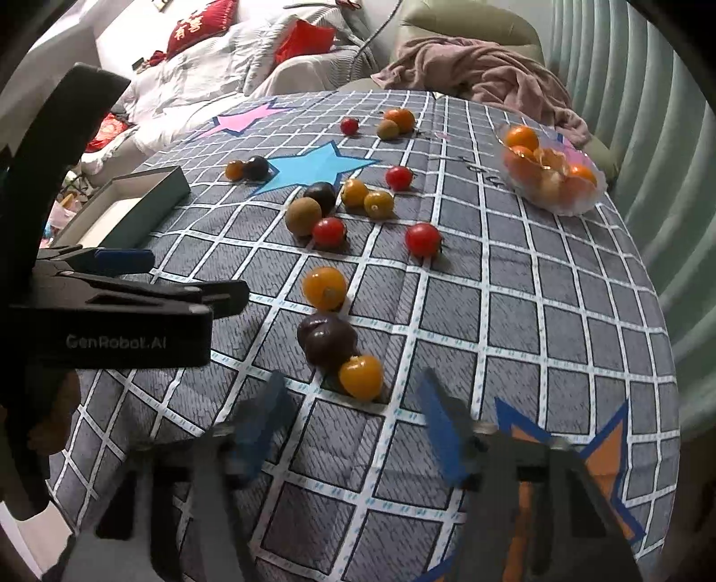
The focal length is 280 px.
the point at <392, 129> distance to camera: 10.6 inches
the point at <223, 145> distance to camera: 13.1 inches
the point at <306, 79> distance to camera: 27.3 inches
the point at <185, 398> distance to camera: 4.9 inches
the point at <484, 383> distance to camera: 4.8 inches
